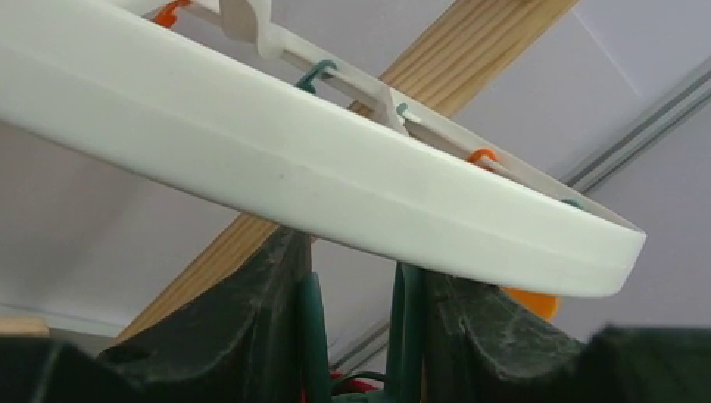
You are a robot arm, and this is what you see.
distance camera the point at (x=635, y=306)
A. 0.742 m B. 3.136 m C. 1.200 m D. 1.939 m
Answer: A
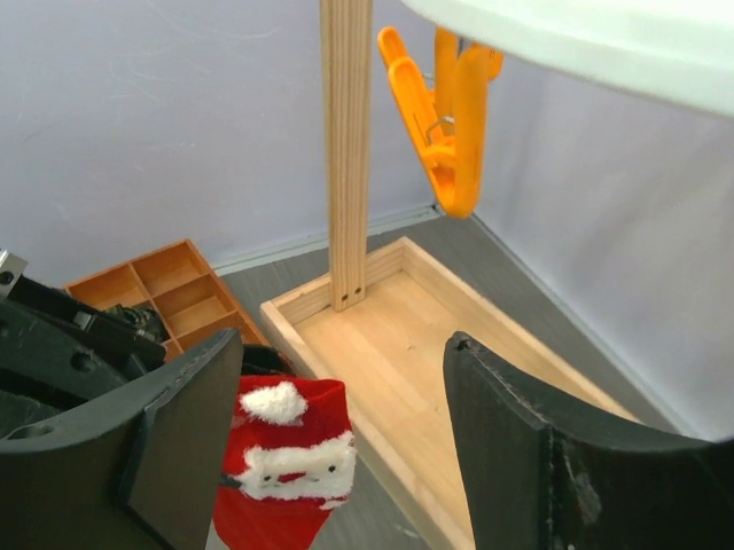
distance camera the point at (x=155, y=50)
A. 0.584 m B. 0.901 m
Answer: A
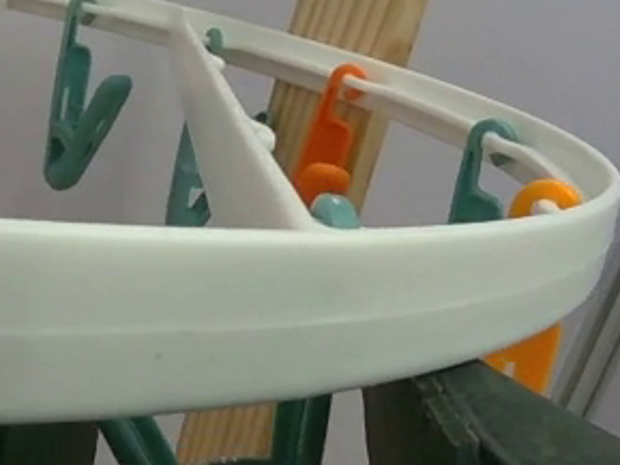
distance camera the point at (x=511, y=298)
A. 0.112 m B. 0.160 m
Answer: A
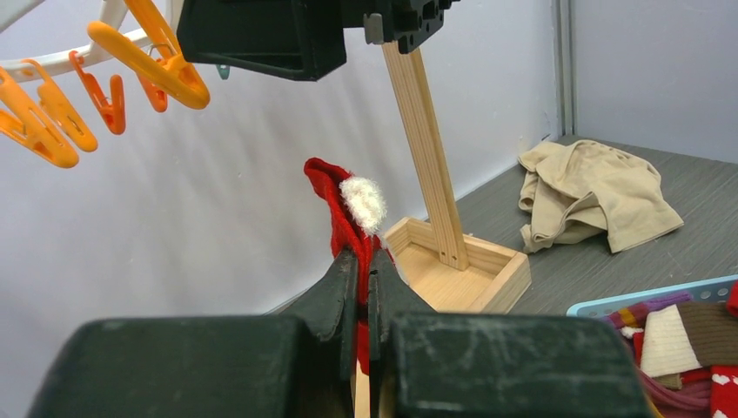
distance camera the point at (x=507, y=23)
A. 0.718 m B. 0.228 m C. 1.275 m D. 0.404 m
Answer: A
